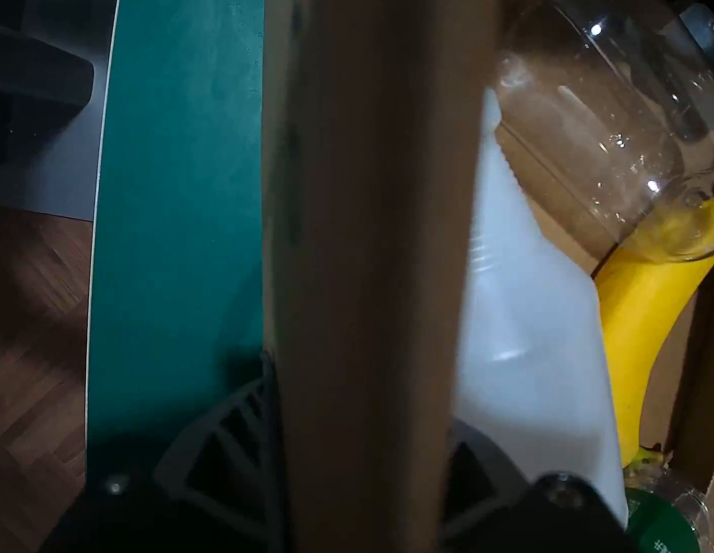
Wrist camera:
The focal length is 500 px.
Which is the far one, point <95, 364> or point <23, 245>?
point <23, 245>
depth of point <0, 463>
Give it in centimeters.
117.6
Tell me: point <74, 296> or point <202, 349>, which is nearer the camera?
point <202, 349>
